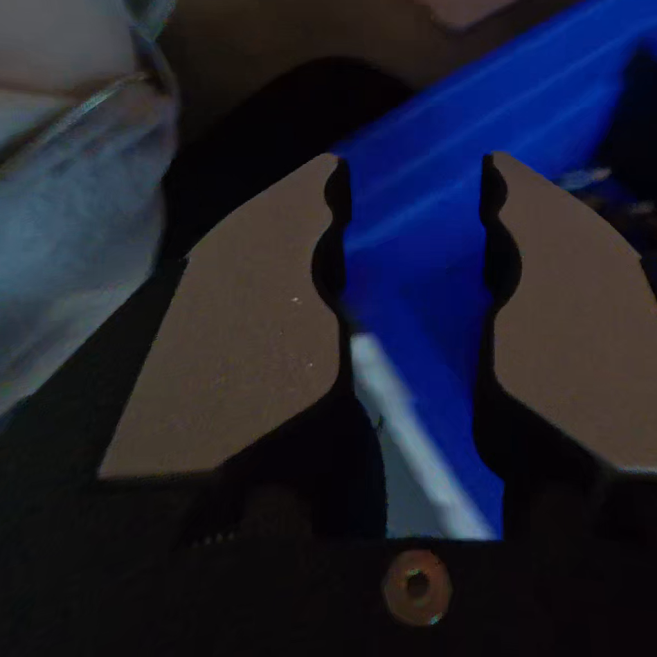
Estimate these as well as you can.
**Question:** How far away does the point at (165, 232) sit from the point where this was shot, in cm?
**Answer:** Looks like 28.7 centimeters.

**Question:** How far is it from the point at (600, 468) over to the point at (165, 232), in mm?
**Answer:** Estimated: 257 millimeters.

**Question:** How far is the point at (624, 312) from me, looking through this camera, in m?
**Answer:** About 0.078 meters from the camera.

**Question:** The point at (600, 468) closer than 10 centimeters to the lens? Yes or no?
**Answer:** Yes.

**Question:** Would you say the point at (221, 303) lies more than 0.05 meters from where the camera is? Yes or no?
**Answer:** Yes.

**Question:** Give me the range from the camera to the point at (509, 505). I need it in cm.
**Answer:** Around 18.0 centimeters.

